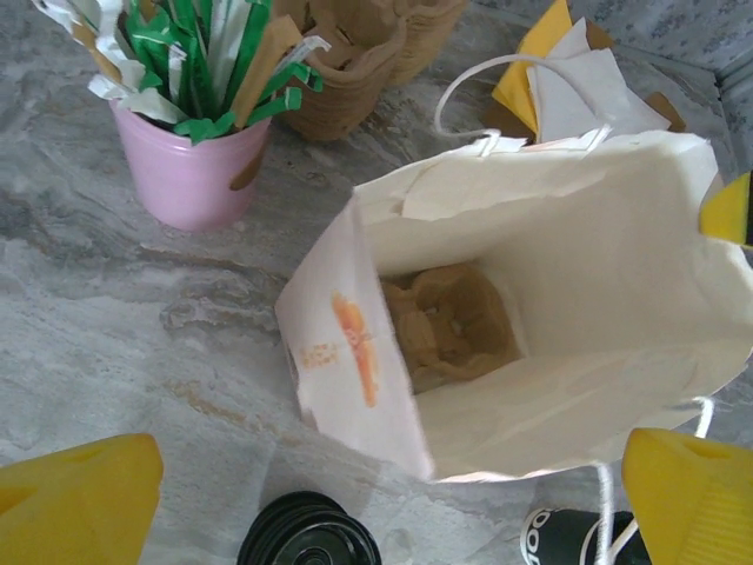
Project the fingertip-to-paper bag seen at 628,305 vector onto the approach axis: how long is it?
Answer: 208 millimetres
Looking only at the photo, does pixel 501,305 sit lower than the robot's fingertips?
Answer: no
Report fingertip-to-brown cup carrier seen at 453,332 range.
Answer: 339 millimetres
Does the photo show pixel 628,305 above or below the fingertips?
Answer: above
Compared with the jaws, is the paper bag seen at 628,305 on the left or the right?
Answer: right
